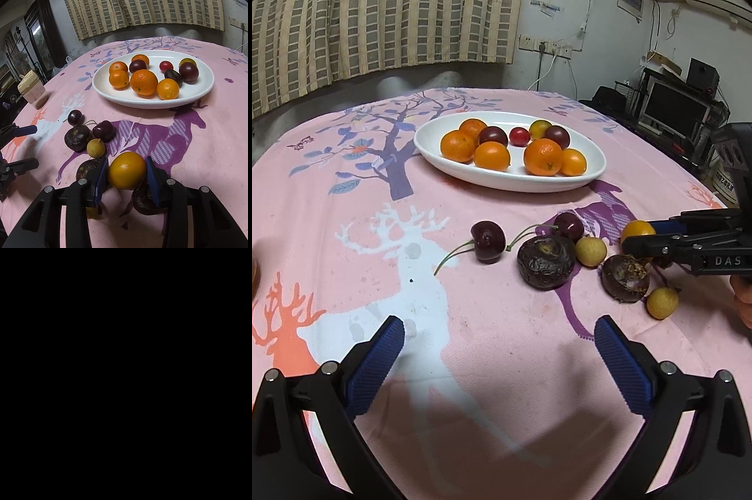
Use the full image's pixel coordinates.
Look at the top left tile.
In this image, the depth of the spot at (57, 127) is roughly 0.217 m.
The range from the camera to the yellow-orange fruit @ (126, 172) is 0.096 m.
Comparing the spot at (193, 62) and the spot at (74, 56), the smaller distance from the camera belongs to the spot at (193, 62).
The spot at (169, 42) is at a depth of 0.397 m.
Measured in 3D, the distance from the yellow-orange fruit @ (126, 172) to the spot at (154, 121) is 0.090 m.
The spot at (144, 35) lies at a distance from the spot at (84, 43) of about 0.736 m.
In this image, the depth of the spot at (84, 43) is roughly 1.121 m.
The range from the camera to the spot at (144, 35) is 0.837 m.
